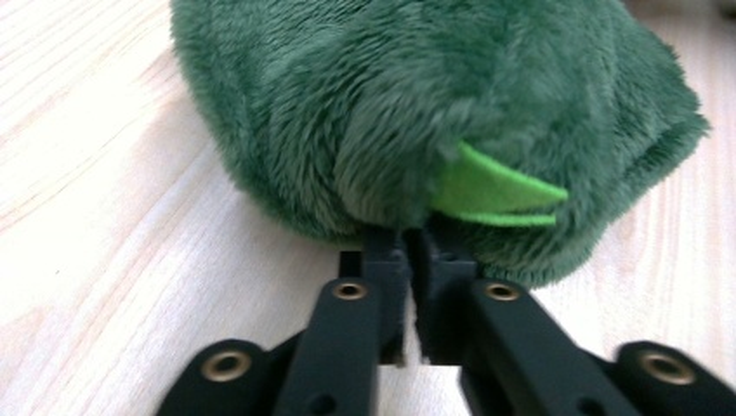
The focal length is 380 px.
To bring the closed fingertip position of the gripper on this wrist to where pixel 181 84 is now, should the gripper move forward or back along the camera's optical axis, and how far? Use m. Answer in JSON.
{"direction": "forward", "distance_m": 0.036}

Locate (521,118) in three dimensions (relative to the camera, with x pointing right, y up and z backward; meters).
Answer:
(0.031, 0.018, -0.075)

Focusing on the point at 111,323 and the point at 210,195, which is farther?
the point at 210,195

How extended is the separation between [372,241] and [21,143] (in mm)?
132

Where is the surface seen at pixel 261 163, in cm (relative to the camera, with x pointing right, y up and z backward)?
(-2.5, 1.1, -8.9)

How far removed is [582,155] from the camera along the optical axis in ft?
0.25

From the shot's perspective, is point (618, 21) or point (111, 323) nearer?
point (618, 21)

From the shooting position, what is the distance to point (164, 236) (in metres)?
0.12

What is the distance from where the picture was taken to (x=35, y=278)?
0.359ft

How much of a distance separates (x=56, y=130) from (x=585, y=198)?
0.17 metres

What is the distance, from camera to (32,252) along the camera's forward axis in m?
0.11

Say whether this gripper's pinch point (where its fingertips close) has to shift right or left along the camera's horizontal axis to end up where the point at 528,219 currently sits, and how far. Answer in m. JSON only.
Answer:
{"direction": "right", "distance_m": 0.024}

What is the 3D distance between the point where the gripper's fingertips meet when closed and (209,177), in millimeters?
71

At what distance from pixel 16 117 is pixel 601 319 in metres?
0.22

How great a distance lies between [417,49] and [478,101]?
0.02m

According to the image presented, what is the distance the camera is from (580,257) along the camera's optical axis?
0.09m

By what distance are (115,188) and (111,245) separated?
0.02m

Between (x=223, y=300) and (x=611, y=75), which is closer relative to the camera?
(x=611, y=75)

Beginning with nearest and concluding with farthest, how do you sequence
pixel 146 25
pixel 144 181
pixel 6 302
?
pixel 6 302, pixel 144 181, pixel 146 25

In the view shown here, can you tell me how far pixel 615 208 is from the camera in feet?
0.27

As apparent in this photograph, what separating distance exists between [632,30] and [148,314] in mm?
147

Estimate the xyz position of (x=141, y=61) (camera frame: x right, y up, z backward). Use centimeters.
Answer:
(-9.3, 6.0, -15.3)

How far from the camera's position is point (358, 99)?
7.7 centimetres

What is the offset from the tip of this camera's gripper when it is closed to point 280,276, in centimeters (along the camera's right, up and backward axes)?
(-3.8, -1.4, -0.7)

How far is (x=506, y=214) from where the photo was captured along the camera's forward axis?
0.08m

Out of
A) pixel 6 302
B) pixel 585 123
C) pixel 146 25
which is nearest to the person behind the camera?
pixel 585 123

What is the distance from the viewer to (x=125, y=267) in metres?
0.12
